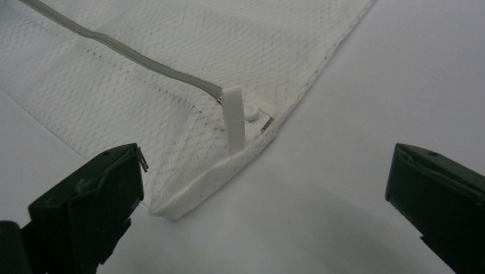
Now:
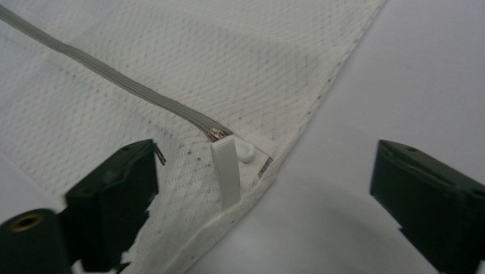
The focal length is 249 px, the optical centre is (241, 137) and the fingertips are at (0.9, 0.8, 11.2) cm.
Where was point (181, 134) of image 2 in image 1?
[194, 98]
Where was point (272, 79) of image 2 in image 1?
[276, 57]
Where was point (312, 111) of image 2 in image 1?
[310, 82]
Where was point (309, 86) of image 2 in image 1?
[308, 62]
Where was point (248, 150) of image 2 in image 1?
[253, 109]
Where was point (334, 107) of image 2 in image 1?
[330, 80]
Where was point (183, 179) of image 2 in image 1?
[195, 131]
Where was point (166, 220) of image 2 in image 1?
[179, 162]
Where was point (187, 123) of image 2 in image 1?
[199, 90]
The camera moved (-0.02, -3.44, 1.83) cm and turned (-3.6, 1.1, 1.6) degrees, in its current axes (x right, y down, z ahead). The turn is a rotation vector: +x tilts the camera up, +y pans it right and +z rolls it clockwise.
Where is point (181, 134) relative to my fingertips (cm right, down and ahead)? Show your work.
In image 1: (194, 98)
Lens distortion: small
Corrected for the turn = (194, 98) rotated by (3.6, -1.1, -1.6) degrees = (187, 83)
Parallax in y = 83 - 134 = -51 px
Pixels from centre = 83 - 137 = -54 px
Depth = (focal length × move down - pixels from centre × move ahead) / parallax = (249 × (-3.44) - (-54) × 1.83) / (-51) = (-856.56 - (-98.82)) / (-51) = -757.74 / (-51) = 14.9 cm
Right of the camera = (x - centre x) × depth / focal length = (181 - 241) × 14.9 / 249 = -3.6 cm
Down from the camera = (y - centre y) × depth / focal length = (134 - 137) × 14.9 / 249 = -0.2 cm
Offset = (right, down, depth) - fingertips = (-3.6, -0.2, 14.9) - (0.9, 0.8, 11.2) = (-4.5, -1.0, 3.7) cm
Between the fingers? no
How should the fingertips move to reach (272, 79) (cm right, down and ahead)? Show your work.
In image 1: (276, 57)
Lens distortion: small
Corrected for the turn = (276, 57) rotated by (3.6, -1.1, -1.6) degrees = (269, 39)
Parallax in y = 39 - 79 = -40 px
Pixels from centre = 39 - 137 = -98 px
Depth = (focal length × move down - pixels from centre × move ahead) / parallax = (249 × (-3.44) - (-98) × 1.83) / (-40) = (-856.56 - (-179.34)) / (-40) = -677.22 / (-40) = 16.9 cm
Right of the camera = (x - centre x) × depth / focal length = (272 - 241) × 16.9 / 249 = 2.1 cm
Down from the camera = (y - centre y) × depth / focal length = (79 - 137) × 16.9 / 249 = -3.9 cm
Offset = (right, down, depth) - fingertips = (2.1, -3.9, 16.9) - (0.9, 0.8, 11.2) = (1.2, -4.7, 5.7) cm
Between the fingers? no
